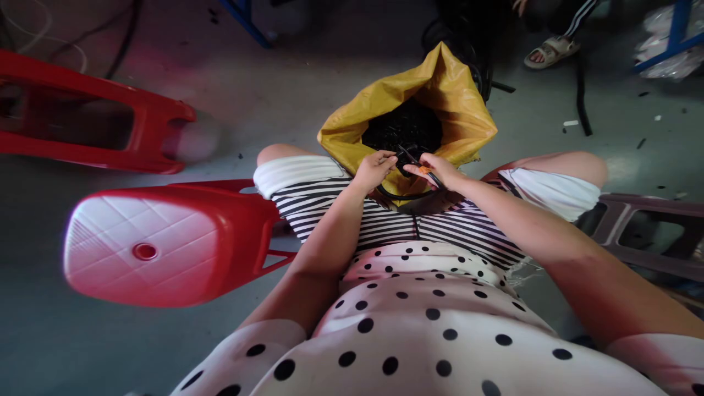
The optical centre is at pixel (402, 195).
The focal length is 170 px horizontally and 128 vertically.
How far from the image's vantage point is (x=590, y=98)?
0.785m

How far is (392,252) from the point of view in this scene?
0.294 m

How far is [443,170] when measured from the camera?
0.339 metres

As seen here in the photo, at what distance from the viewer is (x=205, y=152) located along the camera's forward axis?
0.753m

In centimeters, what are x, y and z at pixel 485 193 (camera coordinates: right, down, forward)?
(14.6, -0.5, 30.5)

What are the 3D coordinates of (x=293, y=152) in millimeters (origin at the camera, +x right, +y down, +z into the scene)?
(-224, -117, 358)

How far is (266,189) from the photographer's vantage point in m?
0.351

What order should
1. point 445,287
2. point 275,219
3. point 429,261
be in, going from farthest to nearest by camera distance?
point 275,219
point 429,261
point 445,287

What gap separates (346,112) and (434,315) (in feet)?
1.662

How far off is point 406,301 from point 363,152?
471 millimetres

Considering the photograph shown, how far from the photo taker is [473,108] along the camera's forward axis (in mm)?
444

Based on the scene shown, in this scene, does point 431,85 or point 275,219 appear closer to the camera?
point 275,219

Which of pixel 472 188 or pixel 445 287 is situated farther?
pixel 472 188

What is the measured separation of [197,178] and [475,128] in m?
1.170

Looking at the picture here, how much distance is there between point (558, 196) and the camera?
0.299 meters

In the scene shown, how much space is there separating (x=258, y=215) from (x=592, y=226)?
4.500 ft

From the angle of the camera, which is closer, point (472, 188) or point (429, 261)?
point (429, 261)

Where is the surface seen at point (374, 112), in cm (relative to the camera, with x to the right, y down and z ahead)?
(-7.5, -29.8, 46.8)

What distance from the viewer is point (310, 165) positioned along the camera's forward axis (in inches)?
13.92

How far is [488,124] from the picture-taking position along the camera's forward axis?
17.03 inches

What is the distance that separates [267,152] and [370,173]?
0.725 ft

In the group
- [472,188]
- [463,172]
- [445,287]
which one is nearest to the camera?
[445,287]

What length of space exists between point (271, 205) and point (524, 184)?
54.9cm
